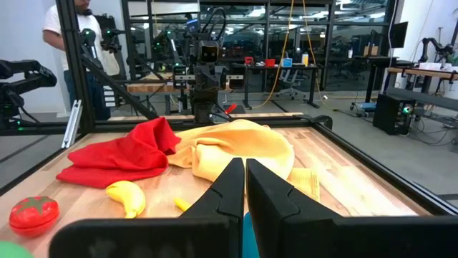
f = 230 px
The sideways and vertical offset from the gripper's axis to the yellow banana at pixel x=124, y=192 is 18 cm left and 18 cm down.
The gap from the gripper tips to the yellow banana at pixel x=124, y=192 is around 34 cm.
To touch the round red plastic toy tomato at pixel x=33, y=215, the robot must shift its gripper 27 cm left, 17 cm down and 16 cm forward.
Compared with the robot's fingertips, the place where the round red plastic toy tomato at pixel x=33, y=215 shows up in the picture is lower.
